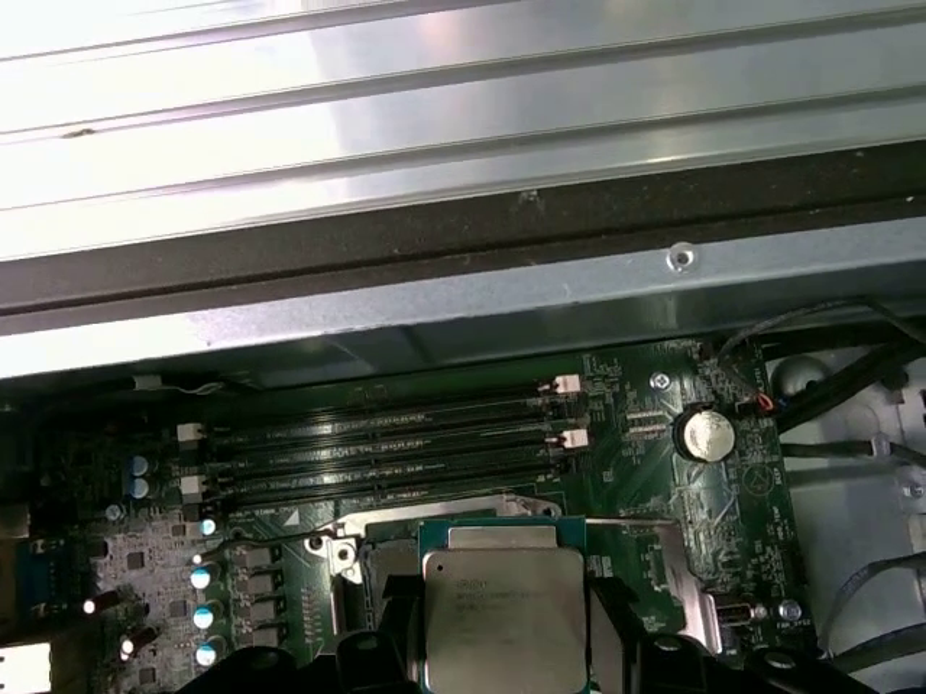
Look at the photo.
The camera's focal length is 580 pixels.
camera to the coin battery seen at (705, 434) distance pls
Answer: I'd estimate 22.5 centimeters.
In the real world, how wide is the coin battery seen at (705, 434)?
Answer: 2.3 centimeters or so.
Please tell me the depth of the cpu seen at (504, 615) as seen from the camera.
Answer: Roughly 14.6 centimeters from the viewpoint.
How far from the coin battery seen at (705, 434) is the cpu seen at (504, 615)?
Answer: Somewhere around 12.1 centimeters.
